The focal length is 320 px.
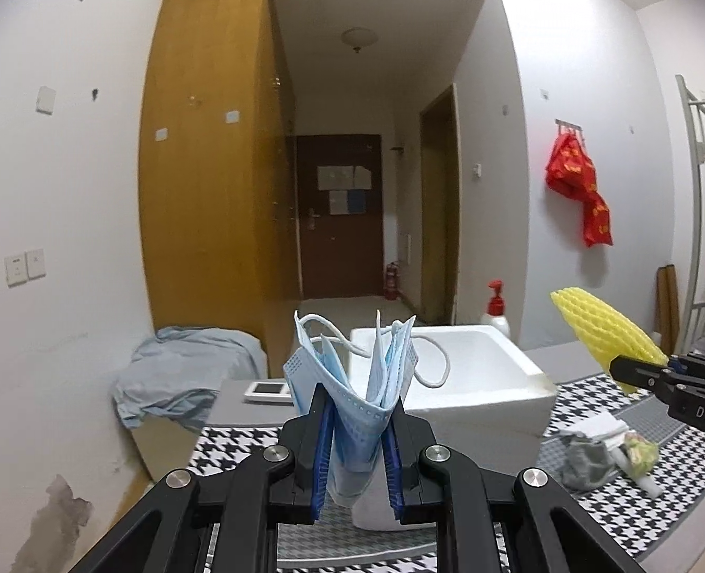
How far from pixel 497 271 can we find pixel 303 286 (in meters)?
2.721

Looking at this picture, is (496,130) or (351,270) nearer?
(496,130)

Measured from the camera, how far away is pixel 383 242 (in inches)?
157.55

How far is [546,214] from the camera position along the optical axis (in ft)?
4.461

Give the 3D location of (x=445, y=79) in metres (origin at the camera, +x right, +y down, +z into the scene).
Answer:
(0.714, -1.632, 2.070)

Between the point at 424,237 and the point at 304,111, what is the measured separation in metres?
2.224

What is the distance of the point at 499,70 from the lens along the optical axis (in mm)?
1355

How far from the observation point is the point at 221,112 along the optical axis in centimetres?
121.9

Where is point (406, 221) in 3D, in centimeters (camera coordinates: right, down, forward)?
(59.3, -72.2, 350.8)

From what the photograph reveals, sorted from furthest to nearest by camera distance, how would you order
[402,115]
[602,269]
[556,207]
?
[402,115] → [602,269] → [556,207]

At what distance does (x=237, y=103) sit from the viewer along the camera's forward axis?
3.998ft

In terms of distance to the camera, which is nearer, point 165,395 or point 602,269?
point 165,395

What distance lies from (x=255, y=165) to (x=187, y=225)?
41.0cm

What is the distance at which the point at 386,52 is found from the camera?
2.354m

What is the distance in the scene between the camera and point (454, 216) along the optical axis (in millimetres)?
2377

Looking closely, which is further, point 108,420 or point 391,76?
point 391,76

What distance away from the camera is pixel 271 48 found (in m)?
1.517

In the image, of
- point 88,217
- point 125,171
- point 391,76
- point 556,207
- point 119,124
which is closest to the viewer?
point 88,217

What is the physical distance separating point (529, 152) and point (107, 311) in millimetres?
1976

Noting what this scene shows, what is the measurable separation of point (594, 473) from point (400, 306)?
3.394 m

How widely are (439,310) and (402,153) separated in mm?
1805

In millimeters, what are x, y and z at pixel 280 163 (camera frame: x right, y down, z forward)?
(-546, -942, 2298)

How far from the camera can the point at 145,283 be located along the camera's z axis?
4.373 feet
